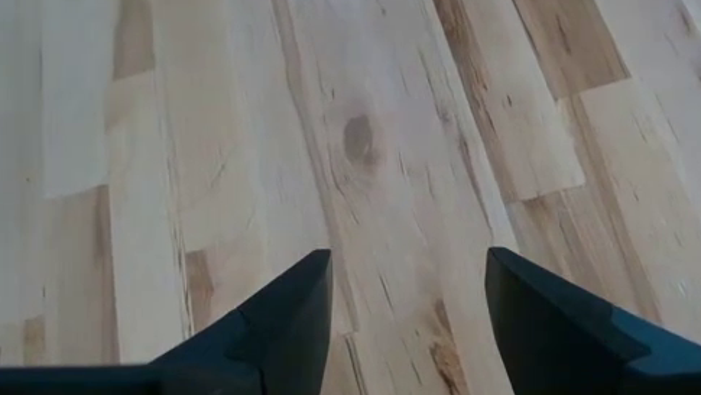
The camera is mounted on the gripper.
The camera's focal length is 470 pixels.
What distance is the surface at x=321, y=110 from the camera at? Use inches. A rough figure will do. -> around 11 inches
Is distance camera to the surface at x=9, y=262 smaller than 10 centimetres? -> no
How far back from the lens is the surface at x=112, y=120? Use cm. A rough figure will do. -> around 30 centimetres
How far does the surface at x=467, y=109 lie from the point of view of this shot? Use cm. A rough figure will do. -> around 26 centimetres
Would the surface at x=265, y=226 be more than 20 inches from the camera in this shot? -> no
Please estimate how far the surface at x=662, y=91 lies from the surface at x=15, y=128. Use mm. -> around 398 millimetres
